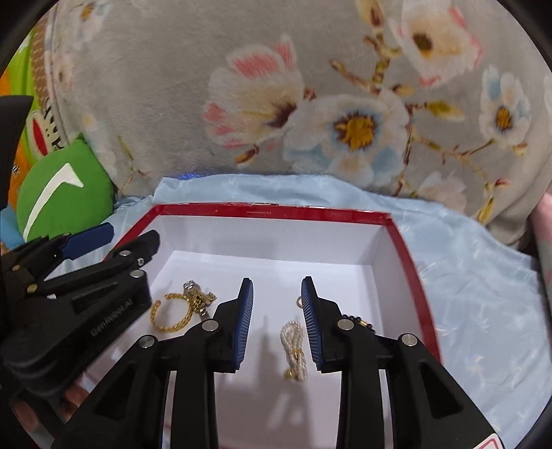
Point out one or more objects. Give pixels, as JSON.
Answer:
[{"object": "pearl bracelet", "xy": [293, 345]}]

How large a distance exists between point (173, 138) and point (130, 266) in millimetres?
354

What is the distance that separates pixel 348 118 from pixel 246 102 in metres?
0.163

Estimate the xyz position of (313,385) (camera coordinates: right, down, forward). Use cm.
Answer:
(3.5, 14.8, 16.6)

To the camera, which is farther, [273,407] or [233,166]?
[233,166]

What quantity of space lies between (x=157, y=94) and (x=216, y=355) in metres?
0.417

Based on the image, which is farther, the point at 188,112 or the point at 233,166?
the point at 233,166

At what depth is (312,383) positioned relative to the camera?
0.553 feet

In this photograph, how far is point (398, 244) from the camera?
20.3cm

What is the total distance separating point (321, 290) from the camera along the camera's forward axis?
260 millimetres

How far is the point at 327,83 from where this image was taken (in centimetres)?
25.1

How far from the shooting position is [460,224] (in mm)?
295

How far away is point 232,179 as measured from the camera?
1.258 ft

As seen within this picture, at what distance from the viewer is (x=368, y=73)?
0.725ft

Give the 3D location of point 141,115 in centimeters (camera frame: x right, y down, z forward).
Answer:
(-27.0, -23.2, 31.3)

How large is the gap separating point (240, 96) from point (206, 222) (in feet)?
0.672

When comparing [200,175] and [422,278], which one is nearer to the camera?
[422,278]

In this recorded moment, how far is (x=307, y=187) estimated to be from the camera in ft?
1.155
